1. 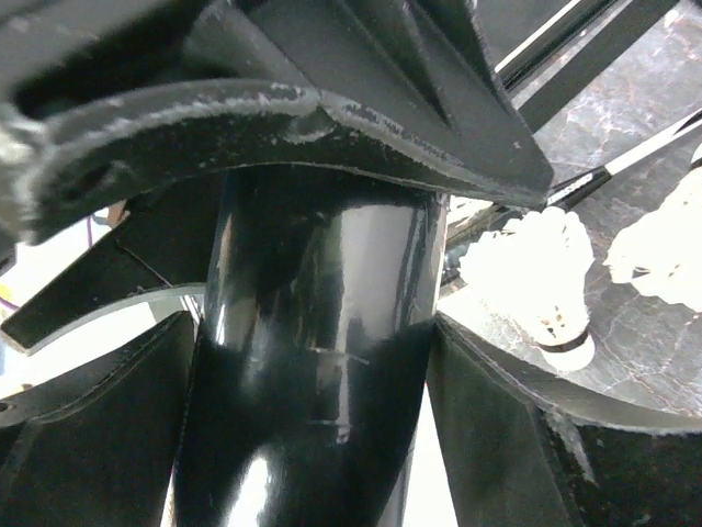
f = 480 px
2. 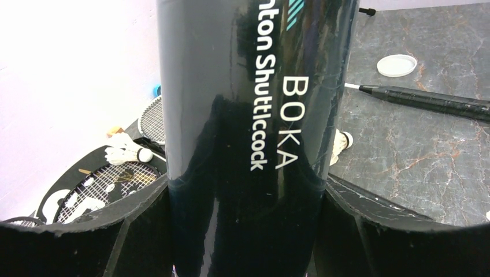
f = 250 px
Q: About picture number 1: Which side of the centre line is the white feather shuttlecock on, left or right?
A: Right
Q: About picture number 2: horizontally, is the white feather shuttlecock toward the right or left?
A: Left
